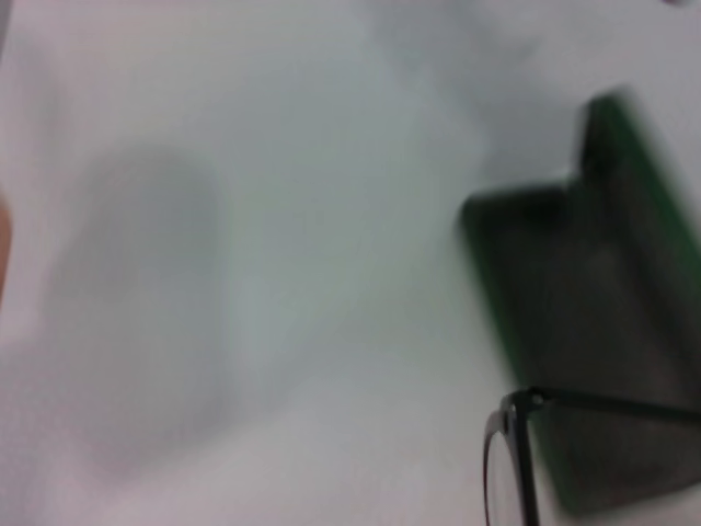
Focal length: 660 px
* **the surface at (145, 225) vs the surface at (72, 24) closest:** surface at (145, 225)
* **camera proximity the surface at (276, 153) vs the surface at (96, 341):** surface at (96, 341)
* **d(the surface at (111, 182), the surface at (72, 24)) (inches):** 5.4
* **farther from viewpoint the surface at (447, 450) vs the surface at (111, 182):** surface at (111, 182)
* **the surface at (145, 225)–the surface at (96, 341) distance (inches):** 2.7
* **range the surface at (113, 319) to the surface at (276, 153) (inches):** 5.2
